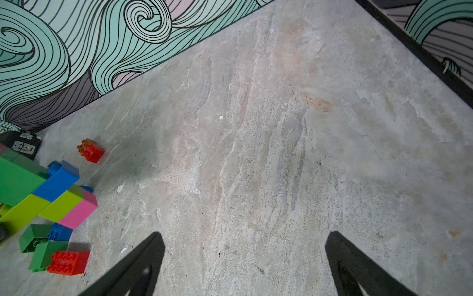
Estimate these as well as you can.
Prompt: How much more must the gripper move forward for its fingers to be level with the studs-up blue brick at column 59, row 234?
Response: 15.1 cm.

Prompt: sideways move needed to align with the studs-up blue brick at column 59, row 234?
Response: Left by 35.3 cm.

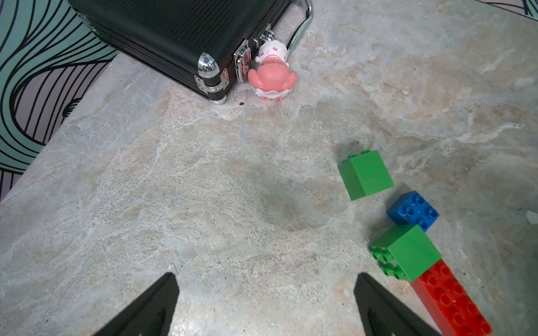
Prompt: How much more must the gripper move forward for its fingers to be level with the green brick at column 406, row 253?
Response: 5.9 cm.

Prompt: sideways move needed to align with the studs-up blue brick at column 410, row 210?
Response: Right by 14.7 cm.

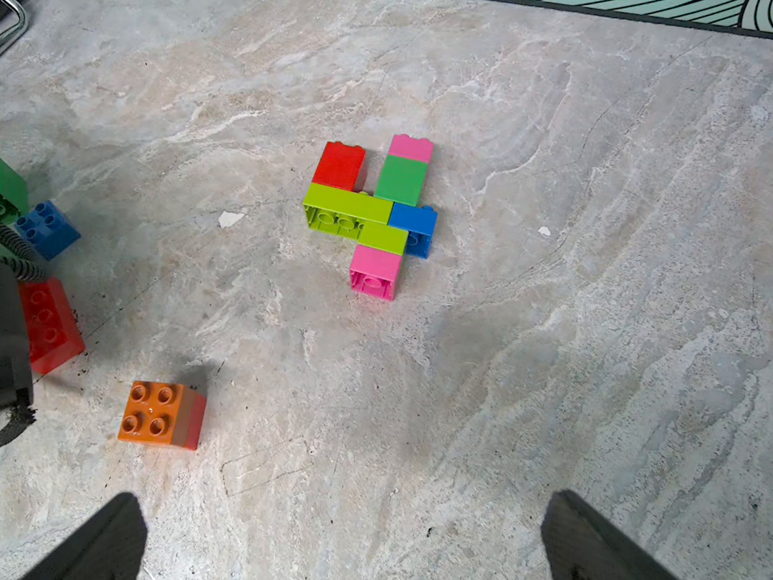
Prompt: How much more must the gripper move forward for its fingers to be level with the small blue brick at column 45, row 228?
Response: 23.9 cm.

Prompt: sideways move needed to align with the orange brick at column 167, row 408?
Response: Left by 9.7 cm.

